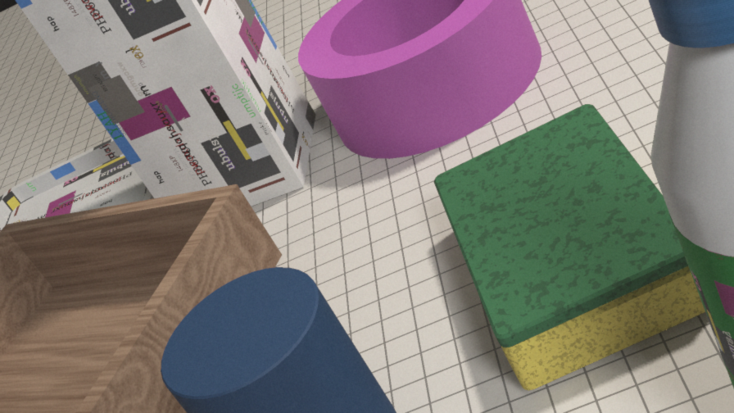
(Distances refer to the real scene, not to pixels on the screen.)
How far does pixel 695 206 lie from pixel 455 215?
0.566ft

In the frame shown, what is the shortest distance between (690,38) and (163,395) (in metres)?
0.26

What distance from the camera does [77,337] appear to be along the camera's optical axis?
49.3 cm

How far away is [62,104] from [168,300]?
411mm

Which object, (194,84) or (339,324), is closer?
(339,324)

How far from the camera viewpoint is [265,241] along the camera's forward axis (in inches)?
18.33

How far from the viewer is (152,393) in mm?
394

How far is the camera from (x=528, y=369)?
0.34 metres

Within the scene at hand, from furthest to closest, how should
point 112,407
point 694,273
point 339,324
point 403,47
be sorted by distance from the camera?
point 403,47
point 112,407
point 339,324
point 694,273

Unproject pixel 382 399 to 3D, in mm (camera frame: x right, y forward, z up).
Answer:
(5, 347, -64)

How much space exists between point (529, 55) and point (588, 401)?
215 millimetres

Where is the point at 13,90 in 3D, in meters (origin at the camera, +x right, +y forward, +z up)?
(-0.291, 0.856, 0.096)

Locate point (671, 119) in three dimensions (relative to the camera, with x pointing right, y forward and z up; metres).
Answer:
(0.064, 0.220, 0.018)

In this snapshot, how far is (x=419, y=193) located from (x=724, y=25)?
0.27 m

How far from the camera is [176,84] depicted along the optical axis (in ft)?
1.59

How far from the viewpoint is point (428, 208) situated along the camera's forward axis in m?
0.45

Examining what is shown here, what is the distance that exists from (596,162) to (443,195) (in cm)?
6.1

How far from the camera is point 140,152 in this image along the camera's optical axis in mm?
507

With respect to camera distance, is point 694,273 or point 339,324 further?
point 339,324

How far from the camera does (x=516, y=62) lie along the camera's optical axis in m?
0.49

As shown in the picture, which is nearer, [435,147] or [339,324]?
[339,324]

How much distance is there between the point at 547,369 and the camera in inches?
13.22

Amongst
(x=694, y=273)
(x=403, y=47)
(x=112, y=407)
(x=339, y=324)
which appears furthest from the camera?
(x=403, y=47)
